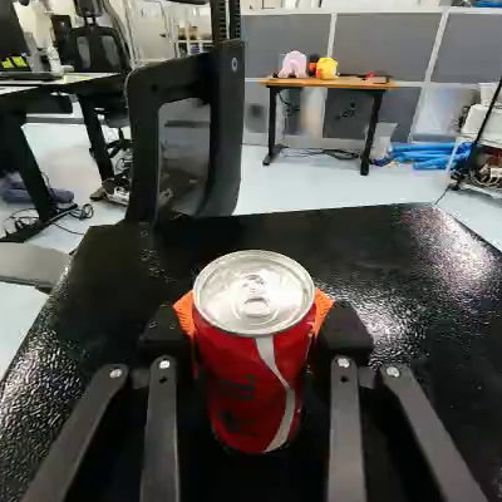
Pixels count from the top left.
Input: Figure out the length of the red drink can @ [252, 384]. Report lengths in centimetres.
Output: Approximately 11.1 centimetres
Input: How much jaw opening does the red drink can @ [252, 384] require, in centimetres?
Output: Approximately 5.0 centimetres
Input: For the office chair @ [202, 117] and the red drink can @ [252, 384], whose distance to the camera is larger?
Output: The office chair
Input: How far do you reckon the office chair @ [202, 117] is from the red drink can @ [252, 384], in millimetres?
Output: Approximately 503 millimetres
